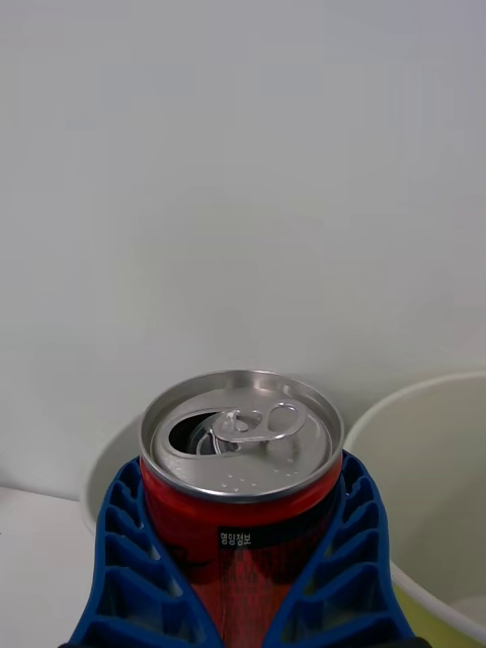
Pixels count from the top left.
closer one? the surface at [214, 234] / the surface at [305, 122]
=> The surface at [305, 122].
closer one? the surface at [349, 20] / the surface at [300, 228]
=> The surface at [349, 20].
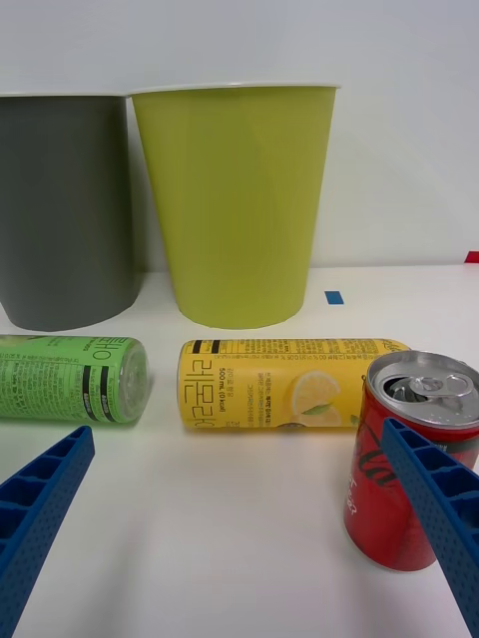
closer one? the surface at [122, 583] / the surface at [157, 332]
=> The surface at [122, 583].
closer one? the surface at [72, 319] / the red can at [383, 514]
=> The red can at [383, 514].
